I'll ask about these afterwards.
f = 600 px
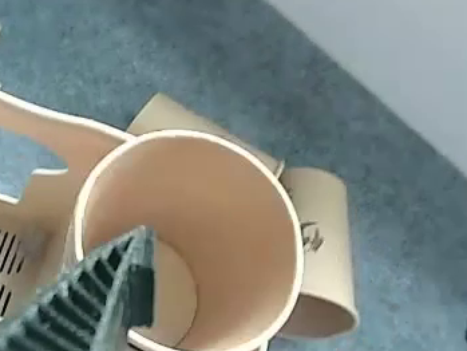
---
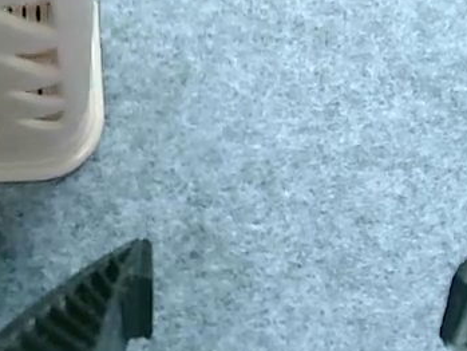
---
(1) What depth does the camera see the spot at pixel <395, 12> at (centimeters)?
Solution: 21 cm
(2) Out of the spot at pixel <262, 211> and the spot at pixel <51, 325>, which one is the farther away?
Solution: the spot at pixel <262, 211>
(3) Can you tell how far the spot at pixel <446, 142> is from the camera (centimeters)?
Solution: 20 cm
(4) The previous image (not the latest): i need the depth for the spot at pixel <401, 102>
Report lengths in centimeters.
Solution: 50 cm
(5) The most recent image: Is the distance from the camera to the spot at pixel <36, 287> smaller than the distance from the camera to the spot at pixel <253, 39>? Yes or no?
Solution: yes
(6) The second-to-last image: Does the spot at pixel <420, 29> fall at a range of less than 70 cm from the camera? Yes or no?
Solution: yes
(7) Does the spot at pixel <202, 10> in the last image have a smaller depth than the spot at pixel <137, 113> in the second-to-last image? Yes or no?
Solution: yes
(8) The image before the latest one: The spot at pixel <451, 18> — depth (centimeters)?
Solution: 42 cm
